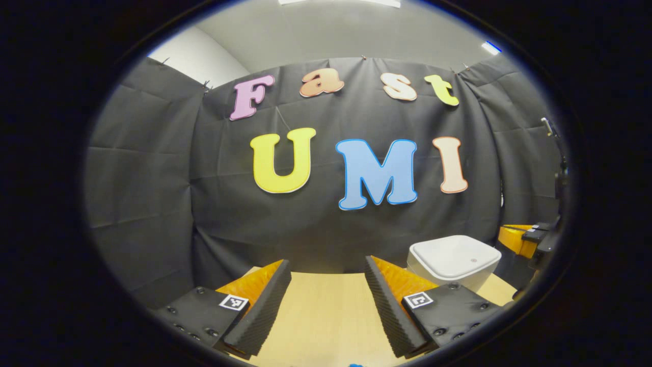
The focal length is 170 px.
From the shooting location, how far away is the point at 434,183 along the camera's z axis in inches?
26.48

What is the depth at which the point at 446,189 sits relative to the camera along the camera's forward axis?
2.140 ft

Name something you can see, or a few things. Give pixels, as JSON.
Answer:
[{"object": "wooden table", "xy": [326, 316]}, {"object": "white desktop bin", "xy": [453, 261]}]

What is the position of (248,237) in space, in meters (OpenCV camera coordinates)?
(-0.386, 0.275, 0.724)

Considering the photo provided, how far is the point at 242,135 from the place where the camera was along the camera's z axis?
28.35 inches

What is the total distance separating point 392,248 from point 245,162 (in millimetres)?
857

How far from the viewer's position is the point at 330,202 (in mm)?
711

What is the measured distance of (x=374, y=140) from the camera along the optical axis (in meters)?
0.686

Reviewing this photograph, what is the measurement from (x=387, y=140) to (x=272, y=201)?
61.7 centimetres

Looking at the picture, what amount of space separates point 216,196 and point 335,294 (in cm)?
78.7

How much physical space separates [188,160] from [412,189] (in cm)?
123.7

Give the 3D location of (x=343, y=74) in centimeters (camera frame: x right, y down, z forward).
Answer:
(9.9, -74.2, 70.1)

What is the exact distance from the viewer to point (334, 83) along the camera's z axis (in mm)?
708

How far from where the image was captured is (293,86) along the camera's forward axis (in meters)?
0.727

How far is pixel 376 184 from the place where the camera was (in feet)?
2.243
